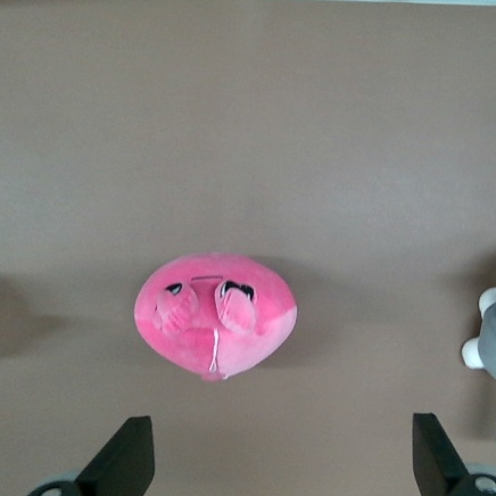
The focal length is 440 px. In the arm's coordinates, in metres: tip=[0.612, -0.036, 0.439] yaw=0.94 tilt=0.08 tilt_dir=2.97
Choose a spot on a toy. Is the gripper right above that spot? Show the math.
Toy: pixel (214, 312)
Where the gripper would land: (312, 290)
Error right in the image: about -0.097 m
Error up in the image: about -0.005 m
Image right, in the arm's axes = (cos(yaw), sin(yaw)) = (cos(0.94), sin(0.94)) = (0.590, 0.808)
Image up, in the arm's axes = (-sin(yaw), cos(yaw)) = (-0.808, 0.590)
Move = error right * image right + error up * image up = -0.097 * (0.590, 0.808) + (-0.005) * (-0.808, 0.590) = (-0.053, -0.081) m
New position = tip + move = (0.612, -0.036) + (-0.053, -0.081) = (0.559, -0.117) m
Distance to move = sqrt((-0.053)^2 + (-0.081)^2) = 0.097 m
Lined up (within 0.02 m)? 0.097 >= 0.02, so no
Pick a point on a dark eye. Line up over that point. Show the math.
Dark eye: pixel (247, 289)
Where the gripper would land: (312, 290)
Error right in the image: about -0.061 m
Error up in the image: about 0.020 m
Image right, in the arm's axes = (cos(yaw), sin(yaw)) = (cos(0.94), sin(0.94)) = (0.590, 0.808)
Image up, in the arm's axes = (-sin(yaw), cos(yaw)) = (-0.808, 0.590)
Move = error right * image right + error up * image up = -0.061 * (0.590, 0.808) + 0.020 * (-0.808, 0.590) = (-0.052, -0.037) m
New position = tip + move = (0.612, -0.036) + (-0.052, -0.037) = (0.560, -0.073) m
Distance to move = sqrt((-0.052)^2 + (-0.037)^2) = 0.064 m
Already lined up (within 0.02 m)? 0.064 >= 0.02, so no
